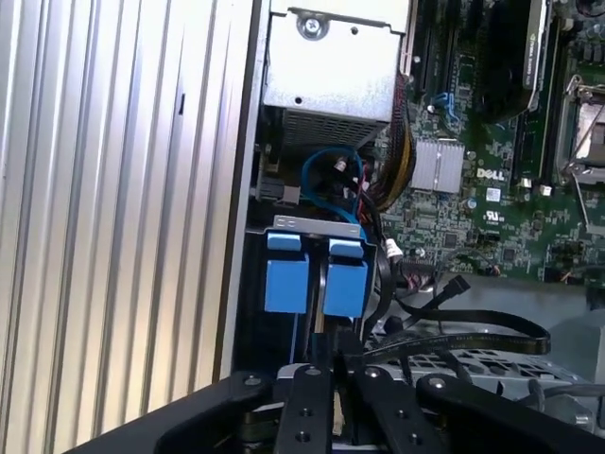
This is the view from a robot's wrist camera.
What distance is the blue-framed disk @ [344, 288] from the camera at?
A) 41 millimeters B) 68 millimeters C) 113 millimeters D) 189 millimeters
D
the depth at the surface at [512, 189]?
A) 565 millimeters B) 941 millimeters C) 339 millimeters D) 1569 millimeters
C
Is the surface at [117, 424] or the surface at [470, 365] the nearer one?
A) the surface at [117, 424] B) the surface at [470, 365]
B
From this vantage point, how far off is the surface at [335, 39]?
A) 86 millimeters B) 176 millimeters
B
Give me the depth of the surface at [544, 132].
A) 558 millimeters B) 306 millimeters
B
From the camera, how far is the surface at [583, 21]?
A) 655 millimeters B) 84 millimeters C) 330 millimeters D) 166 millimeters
C
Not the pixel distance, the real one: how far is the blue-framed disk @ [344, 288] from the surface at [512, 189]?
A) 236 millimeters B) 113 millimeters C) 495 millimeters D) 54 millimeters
A
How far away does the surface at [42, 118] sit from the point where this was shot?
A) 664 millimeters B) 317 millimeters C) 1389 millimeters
B
